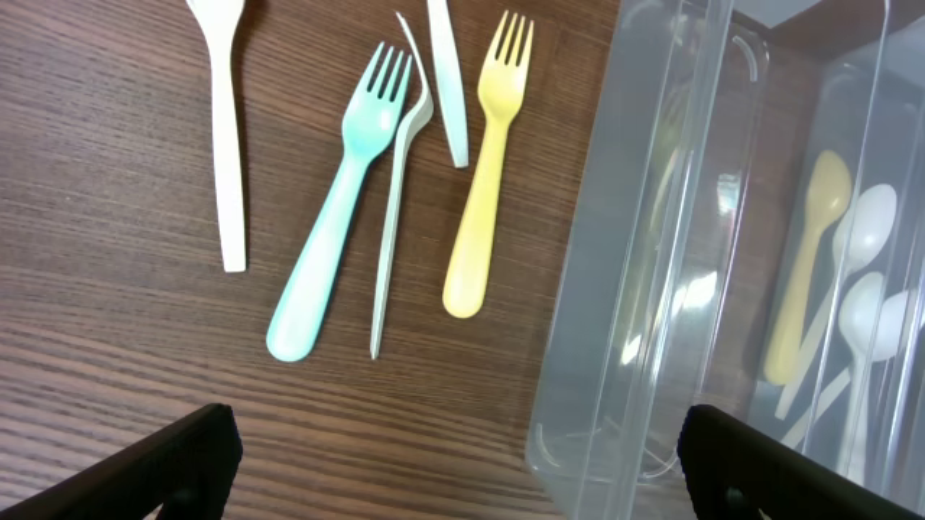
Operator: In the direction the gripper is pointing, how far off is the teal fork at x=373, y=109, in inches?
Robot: Around 6.7 inches forward.
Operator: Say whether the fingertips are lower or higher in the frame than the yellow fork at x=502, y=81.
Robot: In the frame, the fingertips appear lower than the yellow fork at x=502, y=81.
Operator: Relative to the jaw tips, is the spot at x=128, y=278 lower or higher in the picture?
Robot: In the picture, the spot at x=128, y=278 appears higher than the jaw tips.
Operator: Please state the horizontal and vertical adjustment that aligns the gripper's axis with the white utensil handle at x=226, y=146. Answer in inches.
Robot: It's 4.3 inches left and 1.0 inches up.
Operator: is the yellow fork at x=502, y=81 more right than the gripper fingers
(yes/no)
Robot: yes
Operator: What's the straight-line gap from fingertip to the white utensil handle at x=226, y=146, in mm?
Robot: My estimate: 183 millimeters.
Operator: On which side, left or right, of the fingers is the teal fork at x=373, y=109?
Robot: Left.
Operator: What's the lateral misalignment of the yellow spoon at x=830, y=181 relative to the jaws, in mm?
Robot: Looks like 245 millimeters right.
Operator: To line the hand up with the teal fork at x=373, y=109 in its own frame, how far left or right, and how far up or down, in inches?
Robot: You'd move 1.7 inches left and 1.5 inches up.
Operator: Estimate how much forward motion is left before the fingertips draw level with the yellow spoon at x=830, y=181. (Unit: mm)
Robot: Approx. 231 millimeters.
